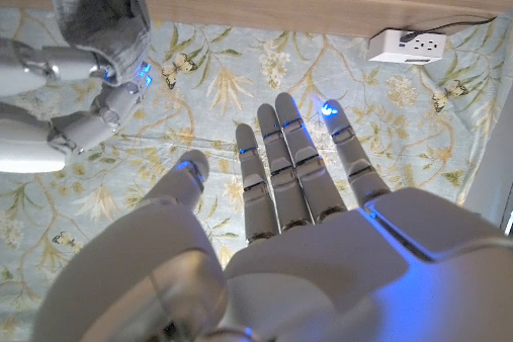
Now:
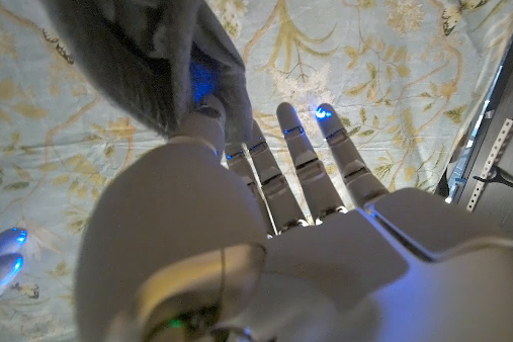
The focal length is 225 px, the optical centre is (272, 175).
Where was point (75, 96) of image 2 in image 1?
[166, 108]
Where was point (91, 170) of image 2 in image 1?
[157, 160]
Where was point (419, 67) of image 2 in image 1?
[416, 133]
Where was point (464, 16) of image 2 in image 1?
[451, 100]
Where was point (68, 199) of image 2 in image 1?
[134, 179]
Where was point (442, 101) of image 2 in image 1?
[439, 164]
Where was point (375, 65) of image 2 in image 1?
[378, 124]
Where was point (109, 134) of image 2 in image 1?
[177, 137]
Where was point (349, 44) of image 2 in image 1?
[356, 106]
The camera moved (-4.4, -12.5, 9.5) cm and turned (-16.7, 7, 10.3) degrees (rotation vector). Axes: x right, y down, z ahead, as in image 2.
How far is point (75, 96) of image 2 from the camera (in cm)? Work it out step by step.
Same point in image 1: (166, 108)
Lens distortion: small, but non-square pixels can throw off triangulation
Depth by eye ≈ 35.8 cm
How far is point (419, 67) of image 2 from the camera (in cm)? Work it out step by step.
Same point in image 1: (416, 133)
Lens distortion: small, but non-square pixels can throw off triangulation
Depth by eye ≈ 48.0 cm
